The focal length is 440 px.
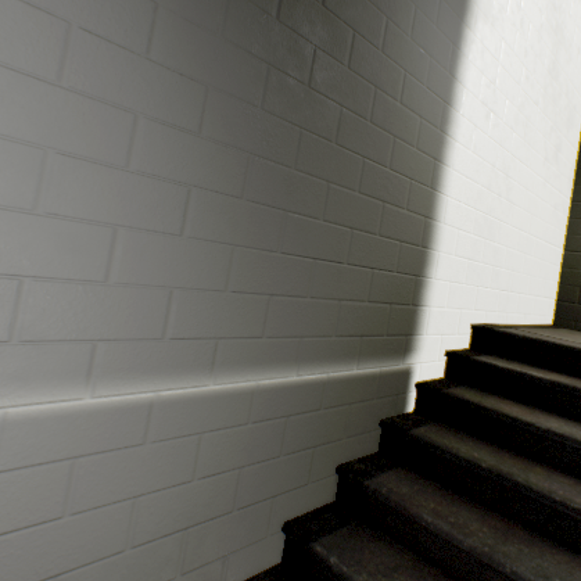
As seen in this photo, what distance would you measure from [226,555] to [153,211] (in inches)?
52.4

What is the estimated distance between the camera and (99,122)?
1.26m

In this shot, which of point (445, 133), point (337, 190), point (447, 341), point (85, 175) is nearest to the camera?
point (85, 175)

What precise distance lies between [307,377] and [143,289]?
84cm

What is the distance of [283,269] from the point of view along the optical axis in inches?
69.9

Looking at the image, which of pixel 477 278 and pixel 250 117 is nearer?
pixel 250 117

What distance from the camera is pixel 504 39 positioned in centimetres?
269

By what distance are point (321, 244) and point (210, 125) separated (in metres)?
0.68

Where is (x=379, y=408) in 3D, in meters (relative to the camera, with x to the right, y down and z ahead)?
(0.48, 0.61, 2.37)

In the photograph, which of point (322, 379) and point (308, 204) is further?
point (322, 379)

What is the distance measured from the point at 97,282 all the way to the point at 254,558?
1319 millimetres

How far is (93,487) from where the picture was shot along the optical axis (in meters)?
1.45

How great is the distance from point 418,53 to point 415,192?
2.32 feet

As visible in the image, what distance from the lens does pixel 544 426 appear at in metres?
2.04

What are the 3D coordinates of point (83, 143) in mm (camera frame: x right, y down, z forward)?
(-545, -402, 1244)

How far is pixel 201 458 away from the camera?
1680 mm

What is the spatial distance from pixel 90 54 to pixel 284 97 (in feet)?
2.20

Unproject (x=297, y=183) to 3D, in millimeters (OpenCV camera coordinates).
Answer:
(36, -430, 1745)

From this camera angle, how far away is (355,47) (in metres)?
1.82

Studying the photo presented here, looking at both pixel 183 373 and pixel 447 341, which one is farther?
pixel 447 341

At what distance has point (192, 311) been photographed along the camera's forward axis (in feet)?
5.08

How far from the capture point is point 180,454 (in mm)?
1621

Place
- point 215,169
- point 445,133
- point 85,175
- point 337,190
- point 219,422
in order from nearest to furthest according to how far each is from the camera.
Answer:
point 85,175 → point 215,169 → point 219,422 → point 337,190 → point 445,133
